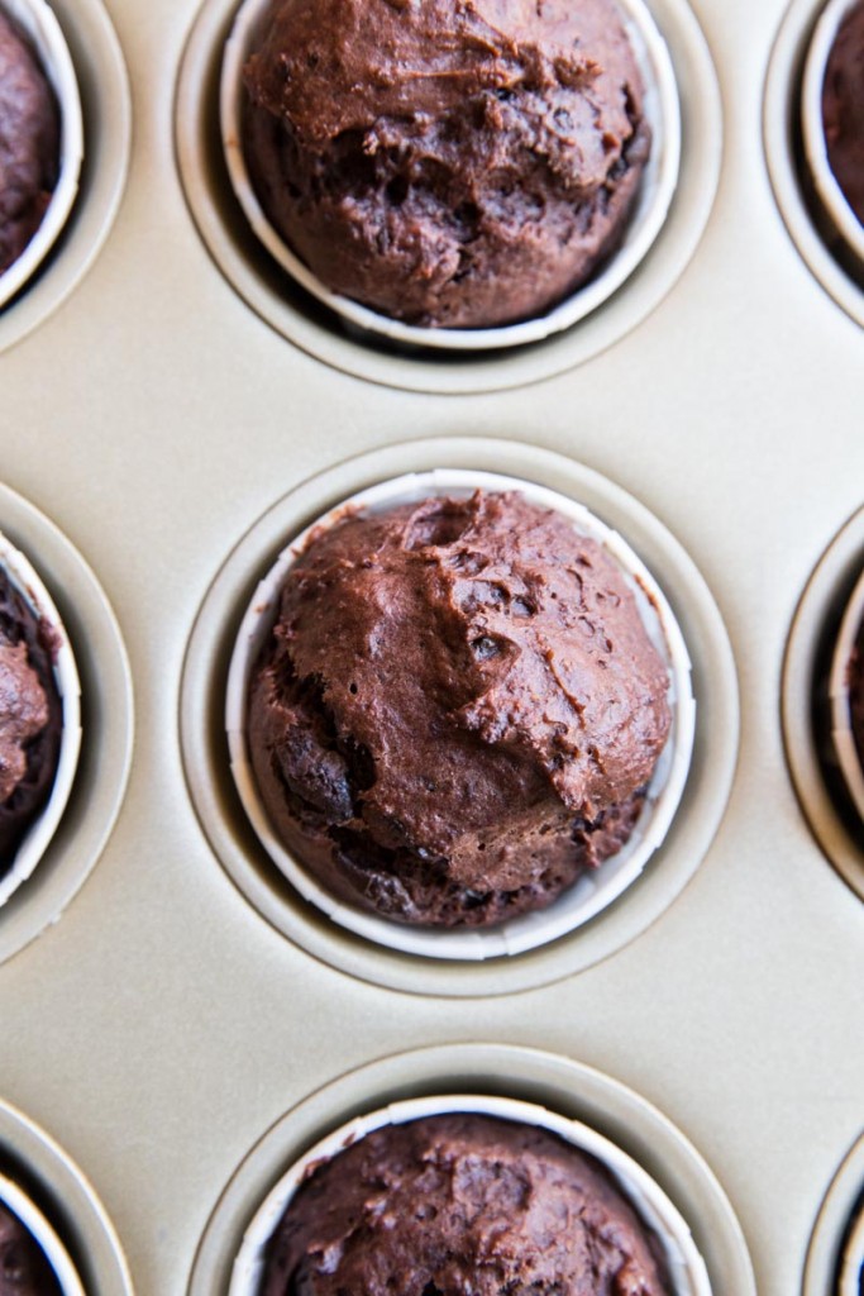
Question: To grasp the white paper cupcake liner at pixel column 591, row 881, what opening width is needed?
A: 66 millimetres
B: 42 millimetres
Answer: A

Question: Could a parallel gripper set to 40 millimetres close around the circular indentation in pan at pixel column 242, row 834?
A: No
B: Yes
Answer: A

